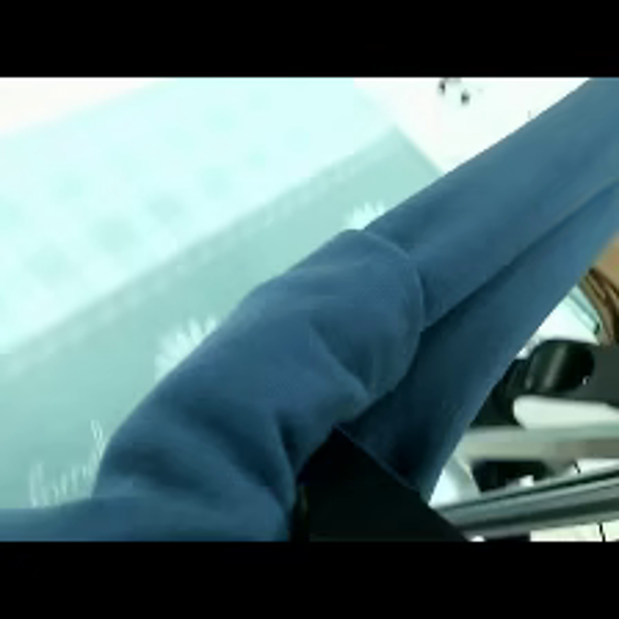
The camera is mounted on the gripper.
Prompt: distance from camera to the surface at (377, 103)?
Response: The distance between the lens and the surface at (377, 103) is 99.3cm.

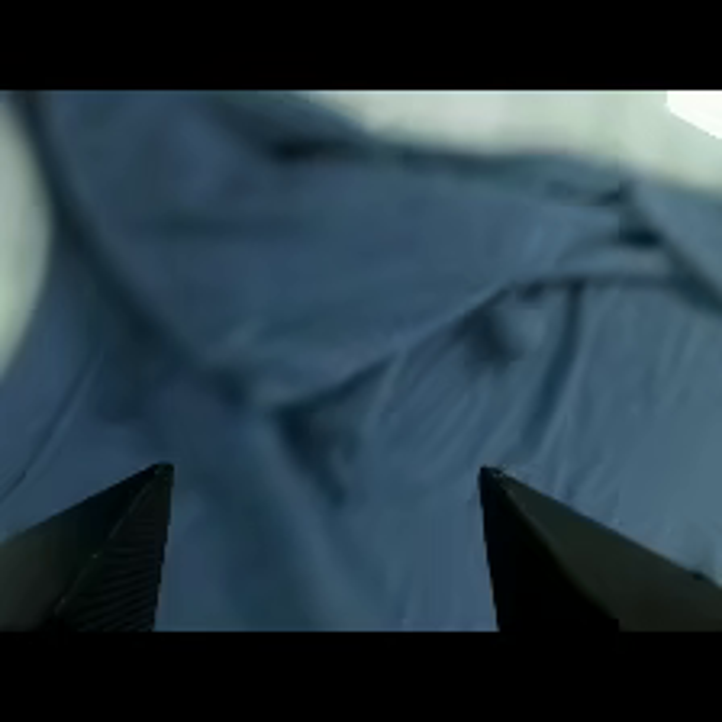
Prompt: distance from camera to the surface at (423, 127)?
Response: The distance between the lens and the surface at (423, 127) is 35.4cm.

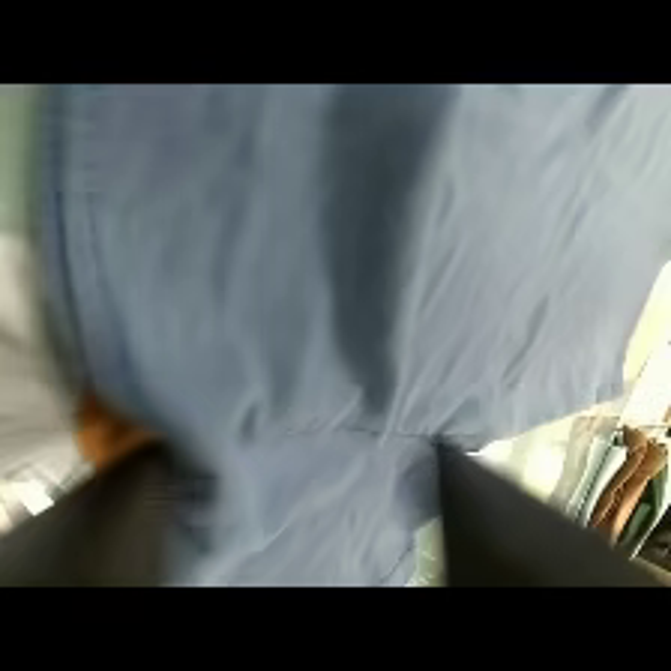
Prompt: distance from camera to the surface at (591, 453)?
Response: The distance between the lens and the surface at (591, 453) is 76.6cm.

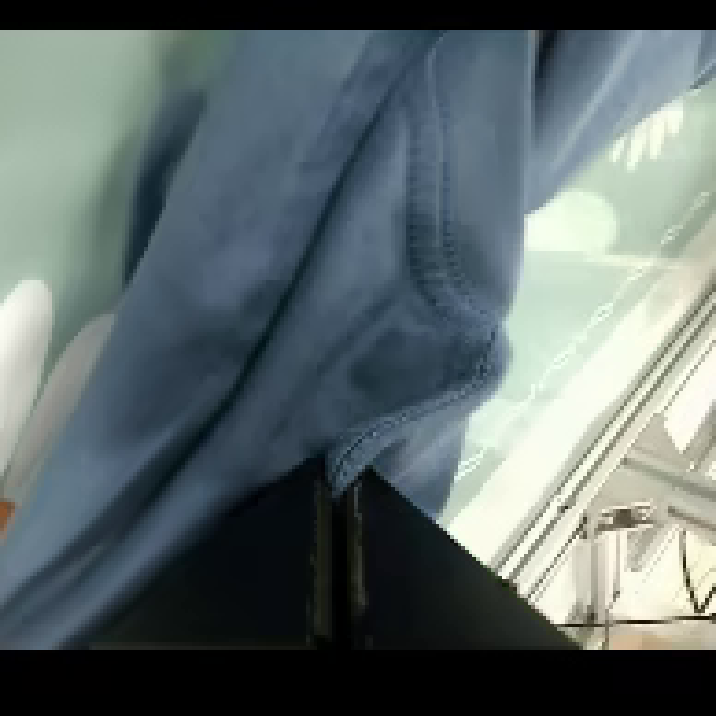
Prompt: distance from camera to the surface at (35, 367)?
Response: The distance between the lens and the surface at (35, 367) is 17.3cm.

